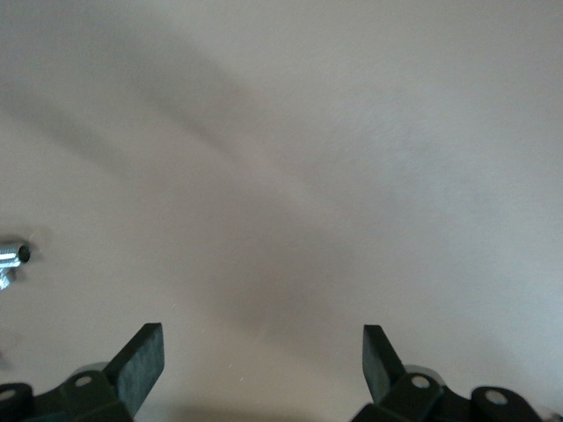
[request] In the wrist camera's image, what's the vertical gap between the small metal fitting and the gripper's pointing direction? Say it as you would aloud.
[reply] up by one inch
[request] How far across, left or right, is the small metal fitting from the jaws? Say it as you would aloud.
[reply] left by eight inches
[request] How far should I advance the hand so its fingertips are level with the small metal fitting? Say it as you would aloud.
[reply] four inches
